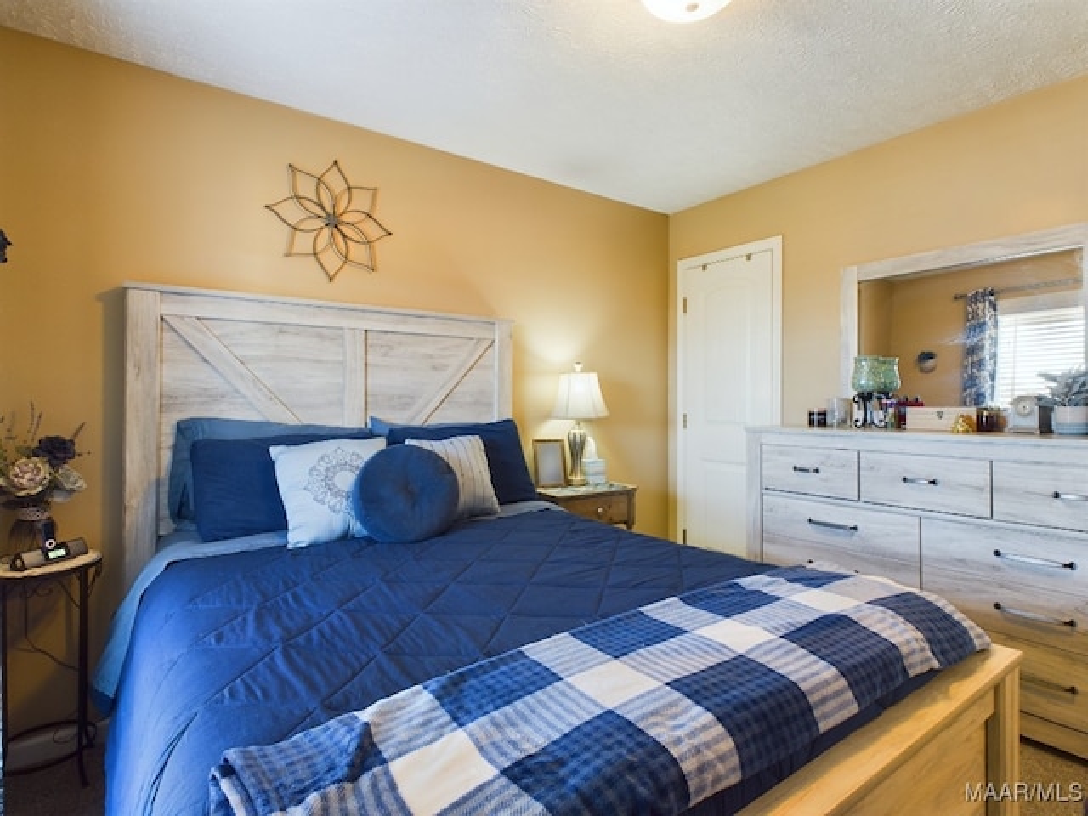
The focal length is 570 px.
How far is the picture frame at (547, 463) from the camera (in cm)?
329.1
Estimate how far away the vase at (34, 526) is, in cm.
192.2
